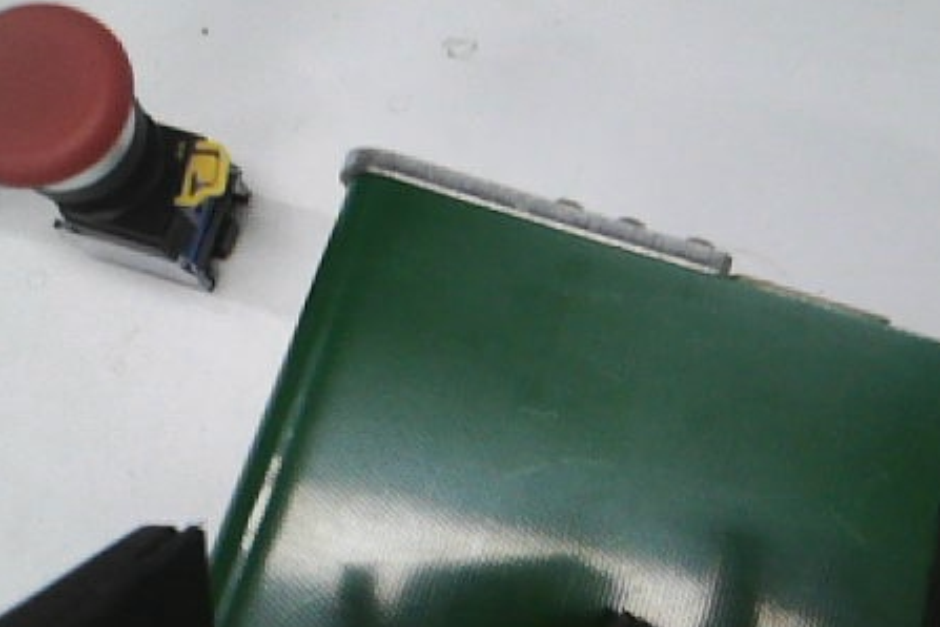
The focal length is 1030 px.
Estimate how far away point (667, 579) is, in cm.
19.0
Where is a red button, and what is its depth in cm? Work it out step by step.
Pixel: (32, 102)
Edge pixels: (34, 5), (34, 186)
Size in the image = 186 - 5 = 181 px
True size ≈ 3.7 cm
Depth = focal length · true size / size in the image = 1030 · 3.7 / 181 = 21.1 cm
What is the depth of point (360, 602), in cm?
18.7
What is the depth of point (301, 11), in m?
0.29
